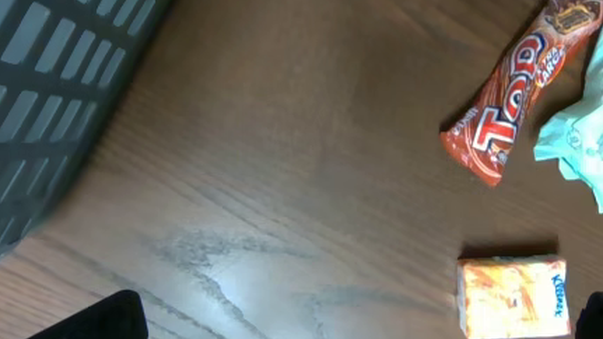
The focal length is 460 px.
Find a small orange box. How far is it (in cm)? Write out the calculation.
Location: (514, 304)
Endpoints: (459, 300), (564, 295)
Size in pixels = √((564 − 459)² + (300 − 295)²) = 105 px
Actual size ≈ 7.1 cm
Distance from the camera = focal length × actual size / size in pixels = 460 × 7.1 / 105 = 31.1 cm
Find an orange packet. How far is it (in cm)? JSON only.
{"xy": [479, 139], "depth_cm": 31.4}
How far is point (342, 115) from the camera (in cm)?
33.1
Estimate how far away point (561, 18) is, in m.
0.319
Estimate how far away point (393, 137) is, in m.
0.333
